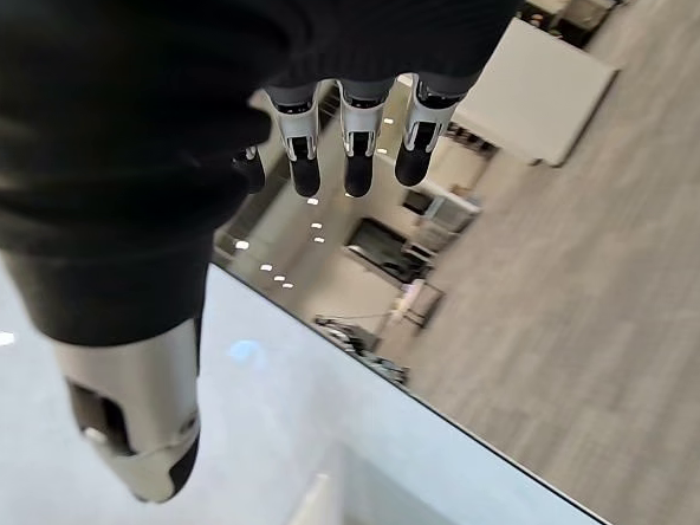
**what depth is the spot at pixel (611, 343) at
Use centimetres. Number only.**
112.7

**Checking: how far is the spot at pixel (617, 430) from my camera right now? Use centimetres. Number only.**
93.4

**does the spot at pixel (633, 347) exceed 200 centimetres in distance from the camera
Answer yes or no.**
No

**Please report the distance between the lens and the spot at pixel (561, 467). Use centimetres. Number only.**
99.6

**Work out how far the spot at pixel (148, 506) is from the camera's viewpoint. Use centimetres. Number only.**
49.8

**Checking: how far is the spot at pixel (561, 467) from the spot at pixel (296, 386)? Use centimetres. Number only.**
85.8

